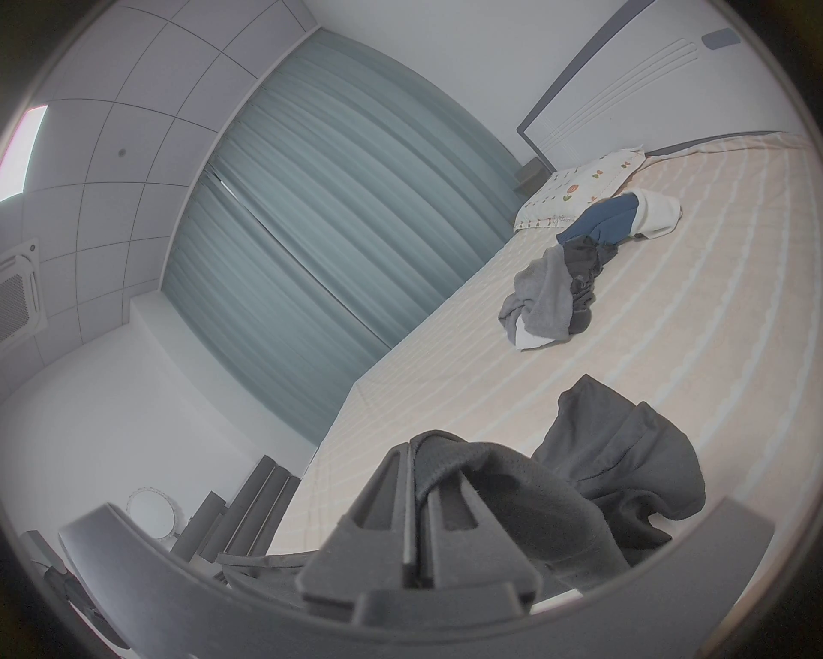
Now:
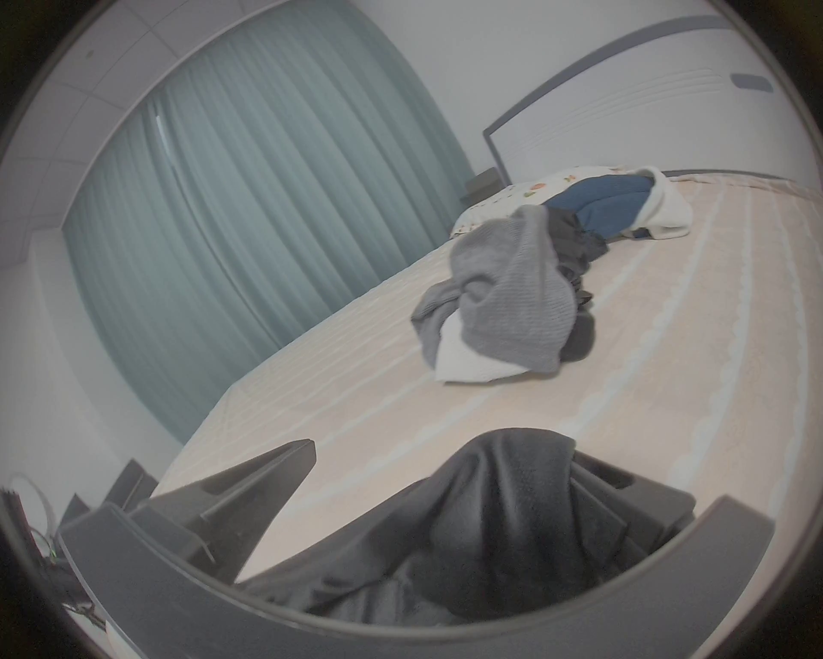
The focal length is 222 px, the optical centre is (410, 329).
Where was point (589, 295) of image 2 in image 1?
[592, 295]
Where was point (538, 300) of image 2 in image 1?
[553, 310]
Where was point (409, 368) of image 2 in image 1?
[502, 346]
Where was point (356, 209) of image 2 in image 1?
[428, 224]
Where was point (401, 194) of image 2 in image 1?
[462, 201]
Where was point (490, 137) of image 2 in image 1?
[524, 133]
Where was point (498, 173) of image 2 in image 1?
[541, 161]
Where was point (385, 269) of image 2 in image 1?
[464, 268]
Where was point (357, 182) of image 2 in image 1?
[422, 201]
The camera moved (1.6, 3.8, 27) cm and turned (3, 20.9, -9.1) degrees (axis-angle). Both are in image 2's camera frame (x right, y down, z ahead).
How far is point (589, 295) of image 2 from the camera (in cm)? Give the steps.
Match in image 1: (592, 295)
Lens distortion: too large to triangulate
Depth ≈ 19.5 cm
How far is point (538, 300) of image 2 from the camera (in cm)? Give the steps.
Match in image 1: (553, 310)
Lens distortion: too large to triangulate
Depth ≈ 15.3 cm
